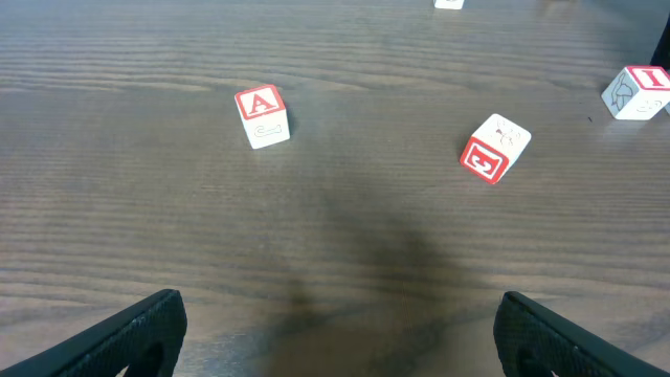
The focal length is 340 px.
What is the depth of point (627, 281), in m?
0.201
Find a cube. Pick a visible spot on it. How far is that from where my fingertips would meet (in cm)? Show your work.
Where the fingertips would meet: pixel (334, 309), depth ≈ 9.5 cm
Cube: pixel (498, 140), depth ≈ 22.1 cm
Forward = object depth − fingertip depth = 22.1 − 9.5 = 12.6 cm
Right of the fingertips ≈ 10.6 cm
Down from the fingertips ≈ -6.5 cm
Total distance = √(forward² + right² + down²) = √(12.6² + 10.6² + (-6.5)²) = 17.7 cm
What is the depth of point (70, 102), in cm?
27.9
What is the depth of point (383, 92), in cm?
29.1
